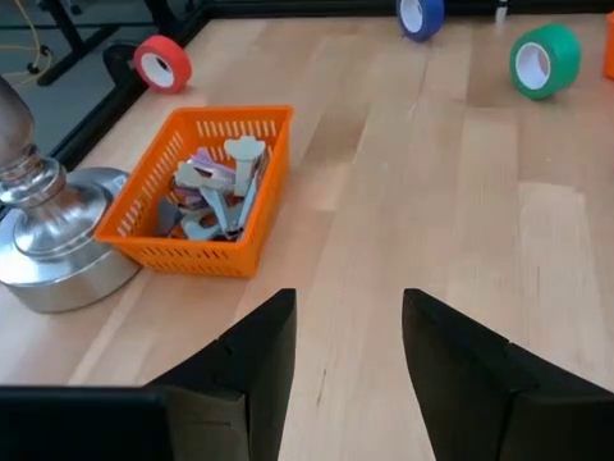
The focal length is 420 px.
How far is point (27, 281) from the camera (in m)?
0.30
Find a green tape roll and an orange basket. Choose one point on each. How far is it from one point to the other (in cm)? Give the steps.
Green tape roll: pixel (545, 53), depth: about 36.9 cm
Orange basket: pixel (201, 127), depth: about 37.6 cm
Offset in the image plane: about 31.8 cm
Depth offset = 37.6 - 36.9 = 0.7 cm
Straight-line distance = sqrt(offset in the image plane^2 + depth offset^2) = sqrt(31.8^2 + 0.7^2) = 31.8 cm
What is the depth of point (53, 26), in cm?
278.5
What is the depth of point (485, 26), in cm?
50.9
